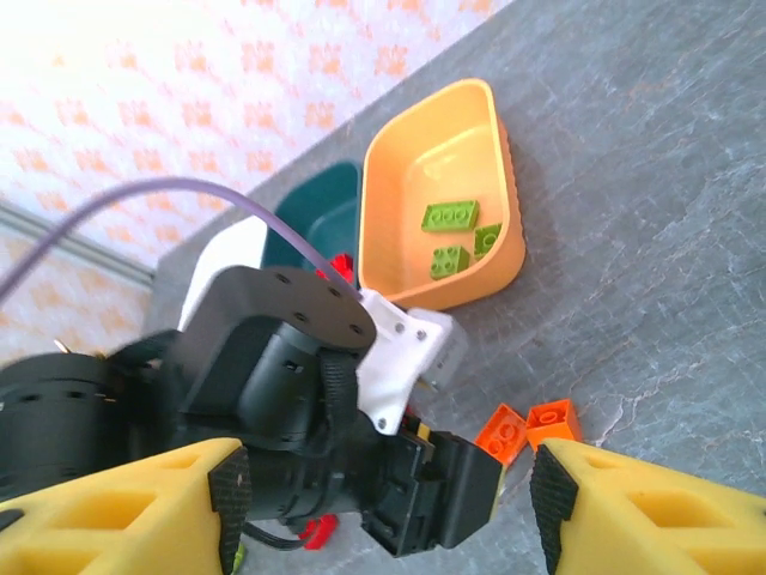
What horizontal direction in the frame should the lime green lego located at (450, 216) be shifted so that it lines up with the gripper?
Answer: left
If the lime green lego located at (450, 216) had to go to where the small orange brick located at (552, 419) is, what would the move be in the camera's left/right, up/down and forward/back directions? (in m) Round it. Positive means left and up and forward.
Answer: [-0.05, -0.17, -0.16]
